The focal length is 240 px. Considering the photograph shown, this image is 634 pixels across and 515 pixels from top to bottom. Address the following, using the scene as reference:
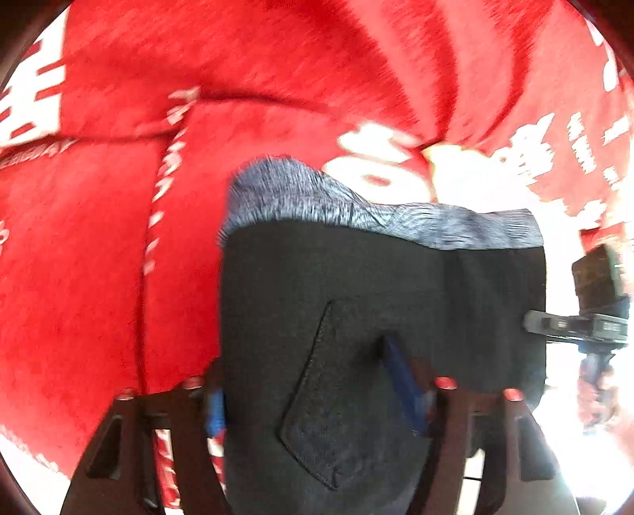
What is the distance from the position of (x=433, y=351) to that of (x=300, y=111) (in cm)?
27.3

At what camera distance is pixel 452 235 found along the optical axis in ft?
0.583

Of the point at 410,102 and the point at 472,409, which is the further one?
the point at 410,102

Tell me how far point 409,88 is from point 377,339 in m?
0.270

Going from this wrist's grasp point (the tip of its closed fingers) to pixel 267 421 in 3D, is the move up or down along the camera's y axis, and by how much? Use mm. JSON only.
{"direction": "down", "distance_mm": 27}

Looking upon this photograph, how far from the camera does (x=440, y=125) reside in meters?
0.263

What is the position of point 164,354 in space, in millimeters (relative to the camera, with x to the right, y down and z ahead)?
(-128, 71, 167)

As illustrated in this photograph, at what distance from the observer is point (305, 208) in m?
0.129

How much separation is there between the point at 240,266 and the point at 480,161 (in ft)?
1.350

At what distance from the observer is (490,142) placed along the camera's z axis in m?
0.280

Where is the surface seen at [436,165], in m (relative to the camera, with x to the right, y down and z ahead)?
(0.176, -0.153, 0.306)

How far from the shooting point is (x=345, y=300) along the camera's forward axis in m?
0.123

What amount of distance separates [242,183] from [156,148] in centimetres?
18.7

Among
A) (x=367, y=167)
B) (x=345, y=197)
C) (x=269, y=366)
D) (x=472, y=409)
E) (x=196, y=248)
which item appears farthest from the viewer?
(x=367, y=167)

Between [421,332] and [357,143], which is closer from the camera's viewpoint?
[421,332]

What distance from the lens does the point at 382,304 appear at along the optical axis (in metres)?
0.135

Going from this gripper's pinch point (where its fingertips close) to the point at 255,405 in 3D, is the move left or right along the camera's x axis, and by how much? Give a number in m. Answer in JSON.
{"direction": "left", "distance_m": 0.025}

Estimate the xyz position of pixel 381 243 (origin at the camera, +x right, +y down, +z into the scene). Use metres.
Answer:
(0.040, -0.016, 0.148)

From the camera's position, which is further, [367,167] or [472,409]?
[367,167]

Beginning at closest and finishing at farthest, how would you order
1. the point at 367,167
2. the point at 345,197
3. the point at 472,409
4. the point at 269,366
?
the point at 472,409
the point at 269,366
the point at 345,197
the point at 367,167

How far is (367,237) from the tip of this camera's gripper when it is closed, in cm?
6.3

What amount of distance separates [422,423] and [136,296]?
229 mm

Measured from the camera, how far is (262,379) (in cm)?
9.2

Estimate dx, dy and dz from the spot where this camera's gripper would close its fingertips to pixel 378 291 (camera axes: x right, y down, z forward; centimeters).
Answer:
(3.5, -2.2, 0.6)

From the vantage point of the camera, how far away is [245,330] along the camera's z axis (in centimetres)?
10.0

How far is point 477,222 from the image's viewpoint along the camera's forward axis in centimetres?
18.7

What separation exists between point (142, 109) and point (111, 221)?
0.453 feet
